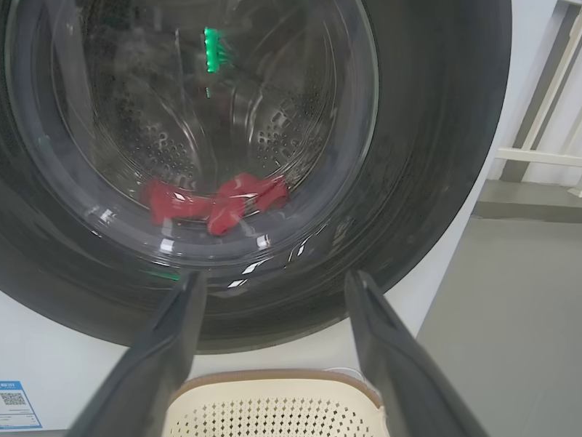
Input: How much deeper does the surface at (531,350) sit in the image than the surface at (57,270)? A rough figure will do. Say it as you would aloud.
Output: forty-four centimetres
